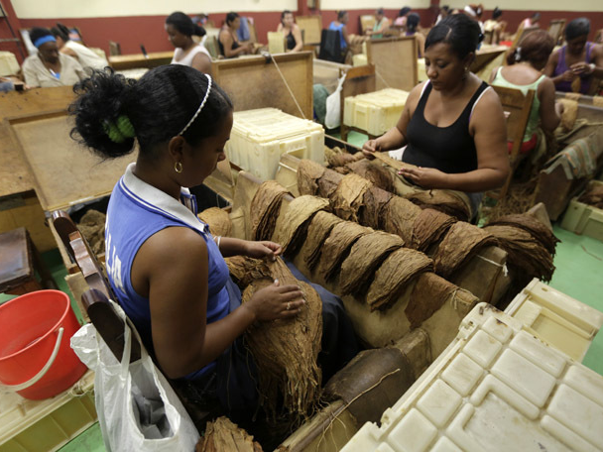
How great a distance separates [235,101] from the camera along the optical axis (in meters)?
3.16

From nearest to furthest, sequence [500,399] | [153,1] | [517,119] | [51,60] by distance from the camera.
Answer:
[500,399]
[517,119]
[51,60]
[153,1]

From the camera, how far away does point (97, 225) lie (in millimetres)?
2825

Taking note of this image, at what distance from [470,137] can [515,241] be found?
2.29 ft

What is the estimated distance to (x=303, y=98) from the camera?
3.61m

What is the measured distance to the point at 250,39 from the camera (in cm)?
918

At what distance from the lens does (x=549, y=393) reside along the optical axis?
2.70 ft

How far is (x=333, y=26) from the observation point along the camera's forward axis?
861 centimetres

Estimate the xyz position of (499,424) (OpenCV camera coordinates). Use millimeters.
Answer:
(502, 504, 788)

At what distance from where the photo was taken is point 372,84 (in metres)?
4.88

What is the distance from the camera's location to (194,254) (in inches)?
35.7

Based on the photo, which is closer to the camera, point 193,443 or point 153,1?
point 193,443

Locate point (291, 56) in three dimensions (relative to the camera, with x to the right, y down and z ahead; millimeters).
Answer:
(-104, -1772, 3336)

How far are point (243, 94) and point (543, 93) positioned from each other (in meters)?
2.87

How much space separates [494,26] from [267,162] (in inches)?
433

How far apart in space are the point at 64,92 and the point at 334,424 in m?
3.38

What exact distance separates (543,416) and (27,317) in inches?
99.3

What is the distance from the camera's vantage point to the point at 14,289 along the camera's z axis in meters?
2.24

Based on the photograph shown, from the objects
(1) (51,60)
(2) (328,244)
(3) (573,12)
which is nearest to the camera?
(2) (328,244)

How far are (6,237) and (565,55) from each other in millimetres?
6412

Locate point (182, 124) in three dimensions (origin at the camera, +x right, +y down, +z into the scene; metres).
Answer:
(-0.35, -0.30, 0.94)

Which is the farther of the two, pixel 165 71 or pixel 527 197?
pixel 527 197

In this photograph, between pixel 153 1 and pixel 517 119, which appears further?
pixel 153 1
